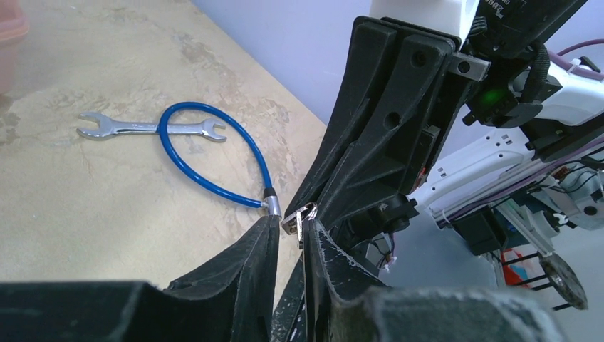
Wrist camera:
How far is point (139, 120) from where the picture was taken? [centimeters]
Roughly 47.0 cm.
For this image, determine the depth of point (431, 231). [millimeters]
Roughly 818 mm.
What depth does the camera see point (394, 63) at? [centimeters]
Roughly 17.0 cm.
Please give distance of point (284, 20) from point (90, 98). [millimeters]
Roughly 474 mm.
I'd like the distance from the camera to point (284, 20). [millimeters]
Roughly 736 mm.
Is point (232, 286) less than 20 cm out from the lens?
Yes.
